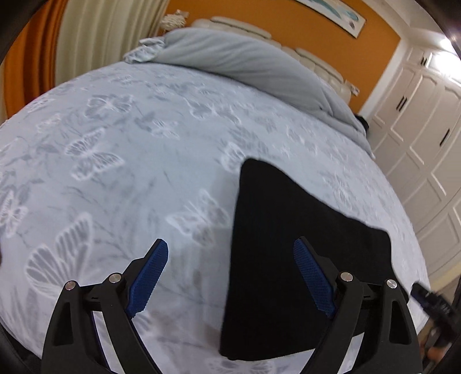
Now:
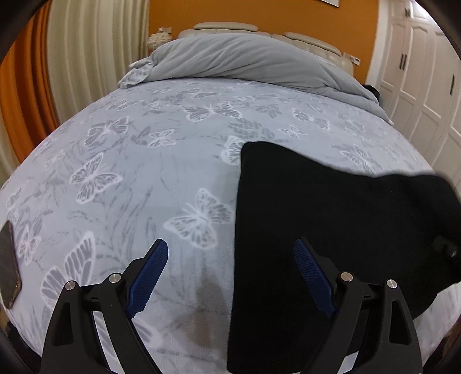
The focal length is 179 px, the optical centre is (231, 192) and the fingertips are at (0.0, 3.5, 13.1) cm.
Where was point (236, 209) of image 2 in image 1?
[235, 216]
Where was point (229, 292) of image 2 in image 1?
[225, 288]
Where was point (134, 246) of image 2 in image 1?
[136, 236]
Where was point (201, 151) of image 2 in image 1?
[202, 151]
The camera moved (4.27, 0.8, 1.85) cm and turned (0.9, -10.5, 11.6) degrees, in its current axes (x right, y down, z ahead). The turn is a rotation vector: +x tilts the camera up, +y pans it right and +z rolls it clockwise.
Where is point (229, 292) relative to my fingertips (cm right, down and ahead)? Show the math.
Match in image 1: (225, 288)
Lens distortion: large, but it has little effect on this depth
Without the rotation = (225, 288) rotated by (-0.9, 10.5, -11.6) degrees = (278, 290)
Parallax in x = 278 - 229 = 49 px
Pixels from centre = 278 - 231 = 47 px
Depth = (focal length * move right - pixels from centre * move ahead) / parallax = (179 * 4.27 - 47 * 1.85) / 49 = (764.33 - 86.95) / 49 = 677.38 / 49 = 13.8 cm
Right of the camera: about -0.1 cm
Down from the camera: about 8.6 cm
From the fingertips = (right, down, depth) - fingertips = (-0.1, 8.6, 13.8) - (0.0, 3.5, 13.1) = (-0.1, 5.1, 0.7) cm
Is that point where the fingertips would close? no
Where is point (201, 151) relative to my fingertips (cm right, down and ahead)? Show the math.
Match in image 1: (202, 151)
Lens distortion: small
Without the rotation = (202, 151) rotated by (-0.9, 10.5, -11.6) degrees = (228, 158)
Parallax in x = 228 - 201 = 27 px
Pixels from centre = 228 - 231 = -3 px
Depth = (focal length * move right - pixels from centre * move ahead) / parallax = (179 * 4.27 - (-3) * 1.85) / 27 = (764.33 - (-5.55)) / 27 = 769.88 / 27 = 28.5 cm
Right of the camera: about -4.9 cm
Down from the camera: about -6.8 cm
From the fingertips = (right, down, depth) - fingertips = (-4.9, -6.8, 28.5) - (0.0, 3.5, 13.1) = (-4.9, -10.3, 15.4) cm
Is that point where the fingertips would close? no
